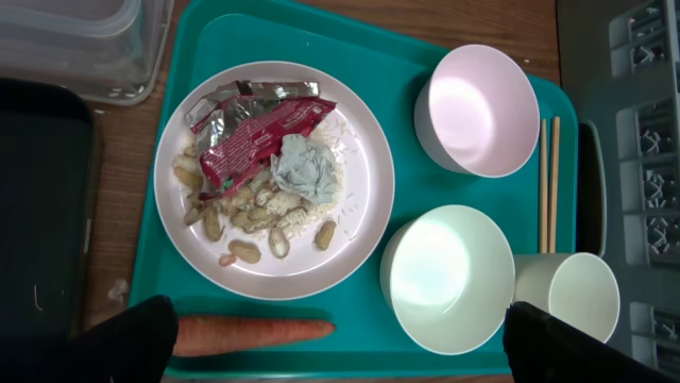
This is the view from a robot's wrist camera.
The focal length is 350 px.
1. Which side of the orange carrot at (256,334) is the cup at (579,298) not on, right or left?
Left.
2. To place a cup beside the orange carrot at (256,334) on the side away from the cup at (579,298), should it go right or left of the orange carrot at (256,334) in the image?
Left.
